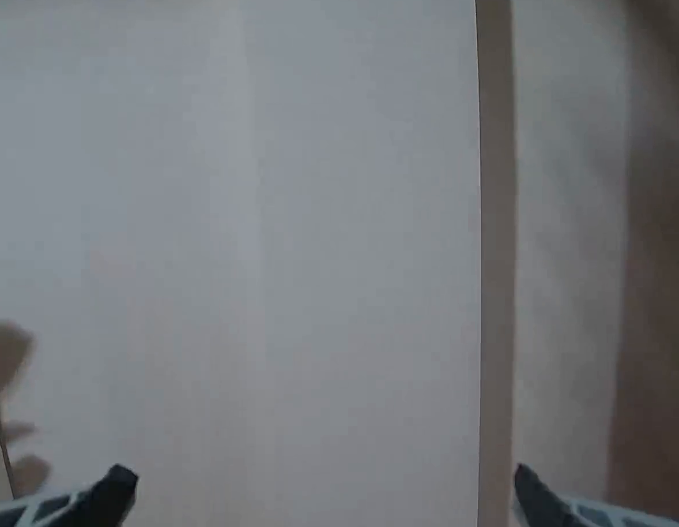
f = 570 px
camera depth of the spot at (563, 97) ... 147 cm
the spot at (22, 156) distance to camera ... 137 cm
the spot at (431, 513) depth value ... 138 cm
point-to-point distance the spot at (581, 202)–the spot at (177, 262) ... 107 cm
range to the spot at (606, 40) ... 146 cm
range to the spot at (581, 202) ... 150 cm
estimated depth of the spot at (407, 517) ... 137 cm
